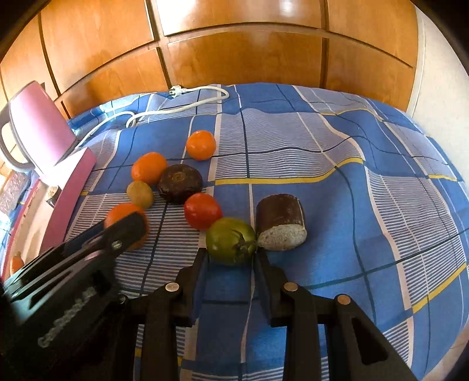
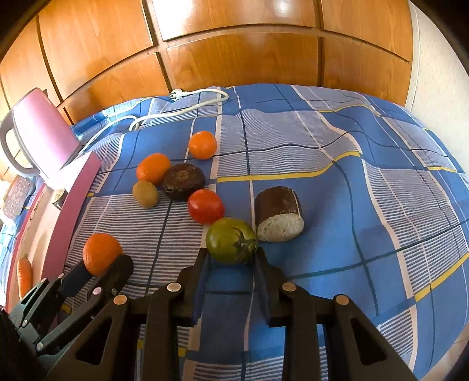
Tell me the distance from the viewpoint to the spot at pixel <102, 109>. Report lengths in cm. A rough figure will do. 39 centimetres, roughly.
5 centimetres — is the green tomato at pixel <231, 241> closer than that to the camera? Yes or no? No
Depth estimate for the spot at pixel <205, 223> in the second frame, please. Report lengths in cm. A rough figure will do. Roughly 15 centimetres.
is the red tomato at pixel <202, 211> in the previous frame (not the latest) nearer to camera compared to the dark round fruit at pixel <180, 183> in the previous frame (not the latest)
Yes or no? Yes
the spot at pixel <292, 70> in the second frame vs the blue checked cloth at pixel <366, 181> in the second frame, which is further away It's the spot at pixel <292, 70> in the second frame.
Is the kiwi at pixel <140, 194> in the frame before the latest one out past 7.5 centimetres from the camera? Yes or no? Yes
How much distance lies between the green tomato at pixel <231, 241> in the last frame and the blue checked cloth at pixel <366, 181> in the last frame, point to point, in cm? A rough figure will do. approx 16 centimetres
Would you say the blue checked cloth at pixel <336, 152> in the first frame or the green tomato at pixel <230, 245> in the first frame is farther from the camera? I think the blue checked cloth.
